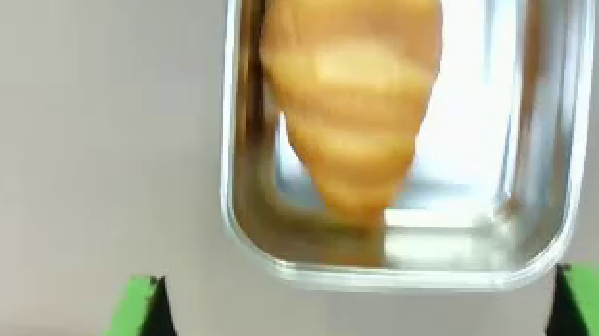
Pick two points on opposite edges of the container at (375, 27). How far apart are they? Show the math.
Real size: about 12.9 cm
Edges: (227, 23), (592, 34)
Size in the image = sqrt((592 - 227)^2 + (34 - 23)^2) = 365 px
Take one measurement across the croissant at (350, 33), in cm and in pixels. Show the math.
Real size: about 6.6 cm
Edges: (266, 9), (438, 59)
Size in the image = sqrt((438 - 266)^2 + (59 - 9)^2) = 179 px
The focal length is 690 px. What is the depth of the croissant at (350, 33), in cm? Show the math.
Depth = focal length * real size / size in the image = 690 * 6.6 / 179 = 25.4 cm
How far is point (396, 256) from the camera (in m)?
0.26
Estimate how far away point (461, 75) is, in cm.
29.2
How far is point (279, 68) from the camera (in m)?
0.25
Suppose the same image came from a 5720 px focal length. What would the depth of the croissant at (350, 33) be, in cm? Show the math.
Depth = focal length * real size / size in the image = 5720 * 6.6 / 179 = 210.9 cm
